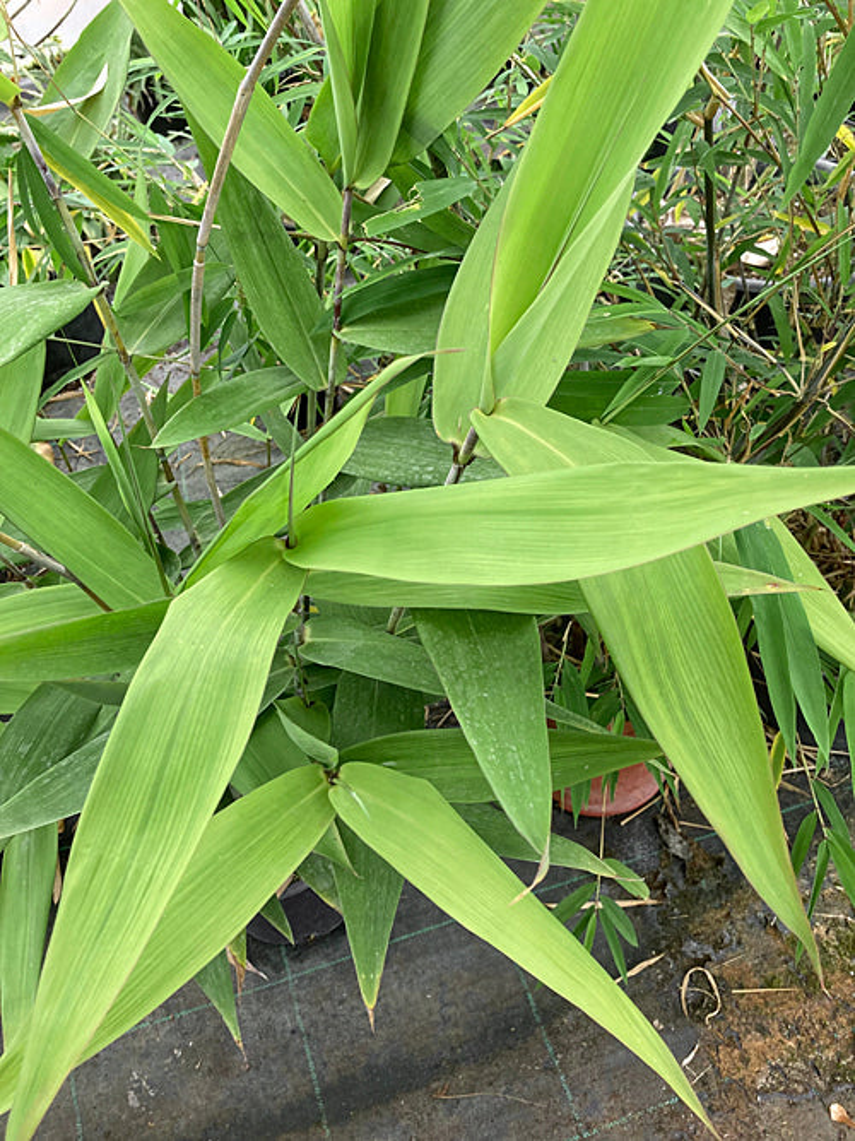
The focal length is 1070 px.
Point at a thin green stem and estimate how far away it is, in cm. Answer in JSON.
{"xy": [103, 313], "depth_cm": 68.7}
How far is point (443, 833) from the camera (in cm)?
56.4
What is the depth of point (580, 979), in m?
0.527
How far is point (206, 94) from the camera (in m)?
0.606
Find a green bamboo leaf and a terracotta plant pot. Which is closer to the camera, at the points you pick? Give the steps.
Green bamboo leaf: at (679, 662), depth ≈ 46.2 cm
Terracotta plant pot: at (621, 794), depth ≈ 132.6 cm
Depths: 46.2 < 132.6
Answer: green bamboo leaf
